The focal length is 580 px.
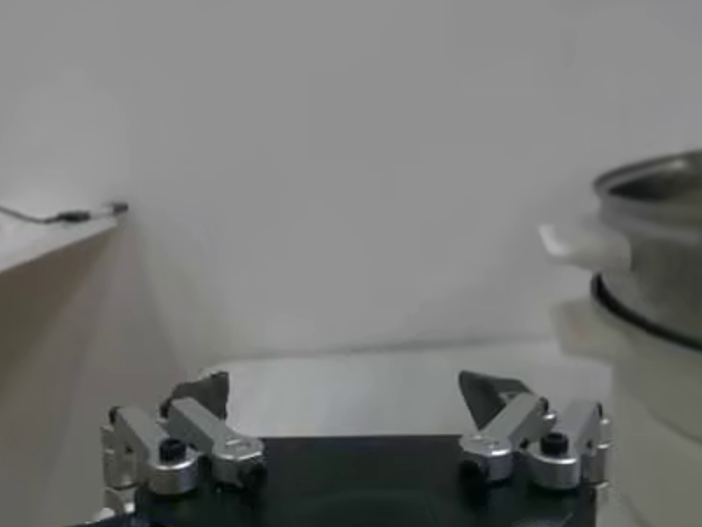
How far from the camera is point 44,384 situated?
0.777 m

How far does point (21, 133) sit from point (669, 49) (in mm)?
765

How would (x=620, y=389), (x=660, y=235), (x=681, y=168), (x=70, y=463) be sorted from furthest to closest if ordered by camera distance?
(x=70, y=463) > (x=681, y=168) > (x=620, y=389) > (x=660, y=235)

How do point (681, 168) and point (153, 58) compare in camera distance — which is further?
point (153, 58)

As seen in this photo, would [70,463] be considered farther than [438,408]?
Yes

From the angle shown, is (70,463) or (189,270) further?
(70,463)

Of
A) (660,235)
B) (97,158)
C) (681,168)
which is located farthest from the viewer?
(97,158)

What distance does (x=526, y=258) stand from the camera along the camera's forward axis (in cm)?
68.6

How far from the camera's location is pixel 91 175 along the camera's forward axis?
714mm

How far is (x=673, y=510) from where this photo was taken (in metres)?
0.340

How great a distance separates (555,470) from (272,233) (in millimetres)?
581

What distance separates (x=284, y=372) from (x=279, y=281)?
0.368 ft

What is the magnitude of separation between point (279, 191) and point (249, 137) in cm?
7.4

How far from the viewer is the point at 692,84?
61.8cm

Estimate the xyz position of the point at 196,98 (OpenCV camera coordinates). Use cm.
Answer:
(-18.7, -19.9, 68.0)

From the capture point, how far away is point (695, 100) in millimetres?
624

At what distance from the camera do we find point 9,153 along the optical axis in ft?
2.356

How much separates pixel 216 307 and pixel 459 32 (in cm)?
43.8

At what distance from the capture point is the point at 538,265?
686 millimetres

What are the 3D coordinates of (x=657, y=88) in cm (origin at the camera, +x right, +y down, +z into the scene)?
(32.5, -18.7, 62.5)

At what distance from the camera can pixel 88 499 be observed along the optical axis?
31.81 inches

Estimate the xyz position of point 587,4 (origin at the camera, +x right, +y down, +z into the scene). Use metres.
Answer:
(0.246, -0.270, 0.605)

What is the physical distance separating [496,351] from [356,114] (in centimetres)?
31.7
